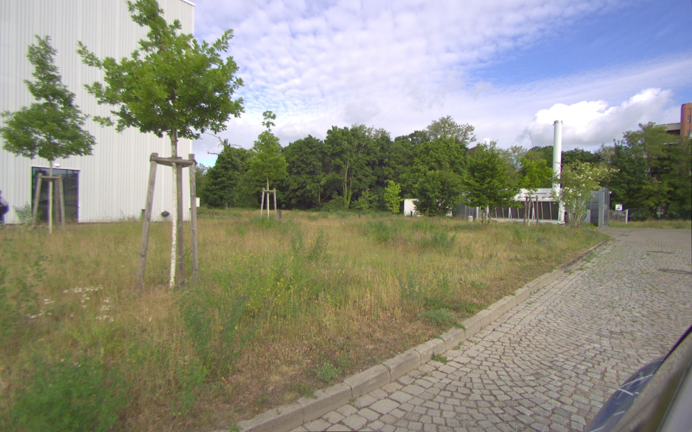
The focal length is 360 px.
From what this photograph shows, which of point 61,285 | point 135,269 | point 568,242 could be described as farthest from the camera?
point 568,242

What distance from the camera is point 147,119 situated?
17.1ft

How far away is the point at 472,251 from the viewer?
1030cm

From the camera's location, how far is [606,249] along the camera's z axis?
13.7 metres

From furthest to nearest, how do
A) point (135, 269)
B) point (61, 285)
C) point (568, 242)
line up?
point (568, 242) → point (135, 269) → point (61, 285)

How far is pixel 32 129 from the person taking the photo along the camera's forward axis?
11.1m

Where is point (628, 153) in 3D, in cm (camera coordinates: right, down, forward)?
(4345, -860, 5423)

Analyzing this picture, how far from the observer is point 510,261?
852cm

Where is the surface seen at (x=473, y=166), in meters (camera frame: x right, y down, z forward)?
(6.73, -2.26, 18.27)

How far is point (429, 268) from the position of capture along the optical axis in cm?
770

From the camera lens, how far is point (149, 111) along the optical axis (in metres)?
5.18

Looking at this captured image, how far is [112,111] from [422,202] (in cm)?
3468

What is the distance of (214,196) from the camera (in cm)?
5976

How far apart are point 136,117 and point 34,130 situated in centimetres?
822

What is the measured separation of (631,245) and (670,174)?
49.1 m

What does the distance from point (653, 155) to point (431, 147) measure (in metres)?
31.7

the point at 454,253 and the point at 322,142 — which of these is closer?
the point at 454,253

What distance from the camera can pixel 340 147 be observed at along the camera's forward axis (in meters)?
69.4

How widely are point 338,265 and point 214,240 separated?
6.00m

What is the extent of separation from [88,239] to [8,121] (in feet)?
15.1

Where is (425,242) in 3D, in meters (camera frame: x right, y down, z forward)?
(2.48, 0.88, 10.53)

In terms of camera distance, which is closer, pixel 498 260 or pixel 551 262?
pixel 498 260

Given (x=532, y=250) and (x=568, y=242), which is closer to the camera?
(x=532, y=250)
